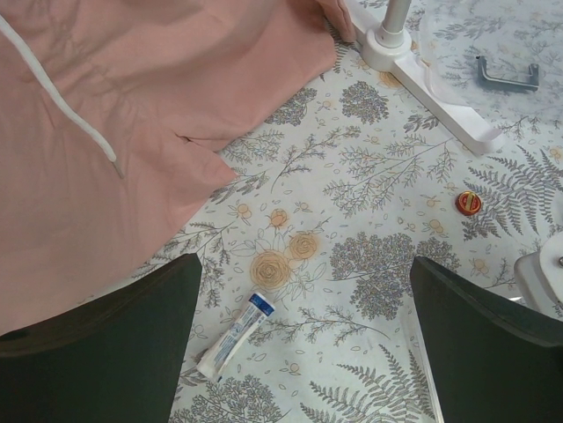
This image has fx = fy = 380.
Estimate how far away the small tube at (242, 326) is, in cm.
31.9
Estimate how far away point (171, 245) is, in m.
0.38
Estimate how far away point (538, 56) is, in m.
0.50
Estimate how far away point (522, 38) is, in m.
0.51
